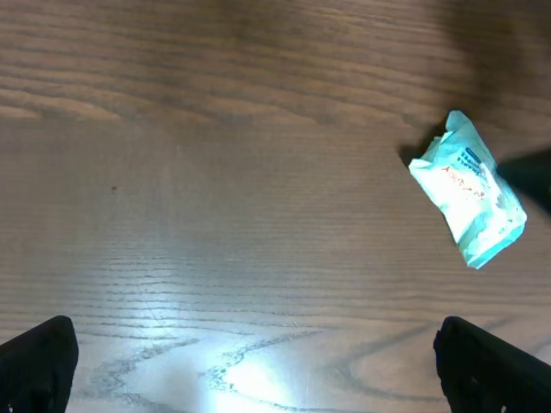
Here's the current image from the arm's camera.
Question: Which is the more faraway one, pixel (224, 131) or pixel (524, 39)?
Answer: pixel (524, 39)

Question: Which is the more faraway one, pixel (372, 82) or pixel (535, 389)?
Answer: pixel (372, 82)

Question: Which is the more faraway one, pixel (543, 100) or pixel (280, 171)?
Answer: pixel (543, 100)

